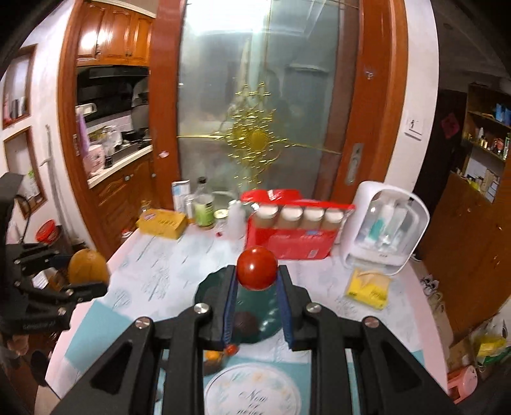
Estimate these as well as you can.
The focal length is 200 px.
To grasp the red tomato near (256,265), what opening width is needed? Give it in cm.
Around 2.3 cm.
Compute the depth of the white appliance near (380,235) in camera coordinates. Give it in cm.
Around 54.2 cm.
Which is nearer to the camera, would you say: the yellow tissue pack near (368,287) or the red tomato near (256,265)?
The red tomato.
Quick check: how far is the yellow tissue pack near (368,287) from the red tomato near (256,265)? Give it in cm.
Around 50.4 cm.
